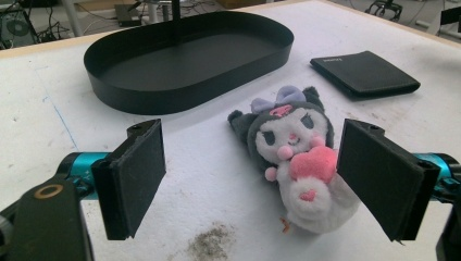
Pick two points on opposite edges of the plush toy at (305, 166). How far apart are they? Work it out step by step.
Actual size ≈ 10.4 cm
Edges: (270, 101), (338, 226)
Size in pixels = √((338 - 270)² + (226 - 101)²) = 142 px
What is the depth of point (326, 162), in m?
0.143
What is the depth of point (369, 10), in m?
2.268
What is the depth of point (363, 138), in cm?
8.9
